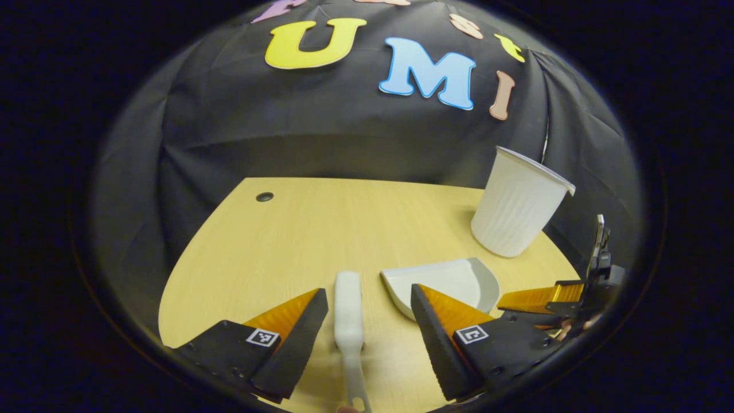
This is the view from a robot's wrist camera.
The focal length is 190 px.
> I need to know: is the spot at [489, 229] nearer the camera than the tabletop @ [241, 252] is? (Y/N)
N
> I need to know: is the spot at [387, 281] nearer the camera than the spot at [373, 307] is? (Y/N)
N
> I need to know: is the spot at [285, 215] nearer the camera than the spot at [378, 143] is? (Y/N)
Y
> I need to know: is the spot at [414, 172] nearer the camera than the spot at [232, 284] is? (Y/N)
N
